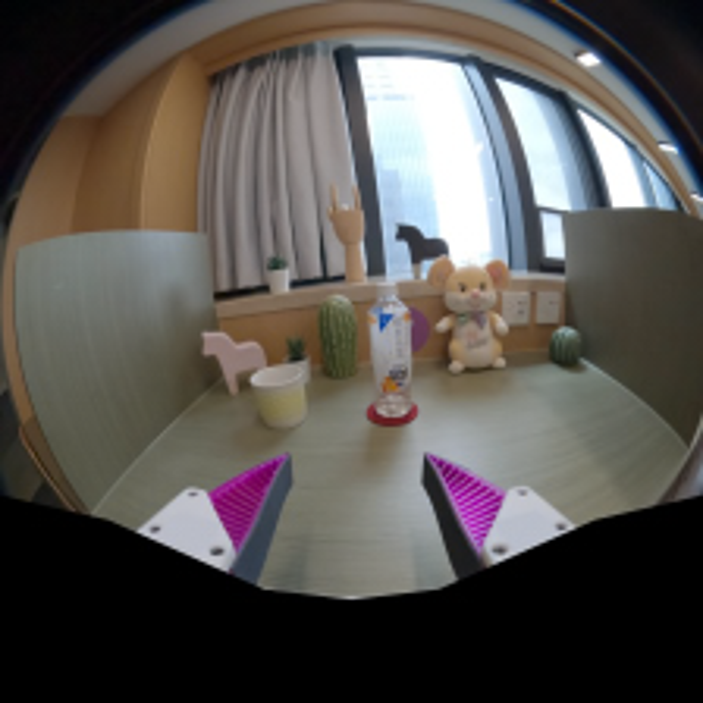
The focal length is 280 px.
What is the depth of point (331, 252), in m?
0.904
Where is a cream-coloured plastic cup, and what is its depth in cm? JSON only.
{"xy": [280, 390], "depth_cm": 41.7}
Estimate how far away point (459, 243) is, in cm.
118.0
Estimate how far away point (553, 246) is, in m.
1.040
